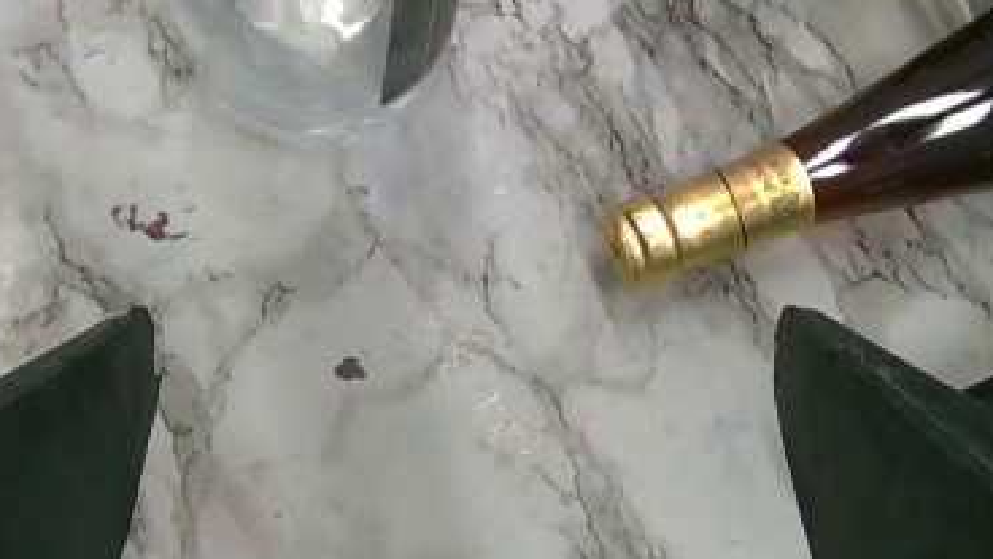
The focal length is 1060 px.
(1) To grasp the gold cap @ [670, 233], what opening width is needed?
Solution: 1 inch.
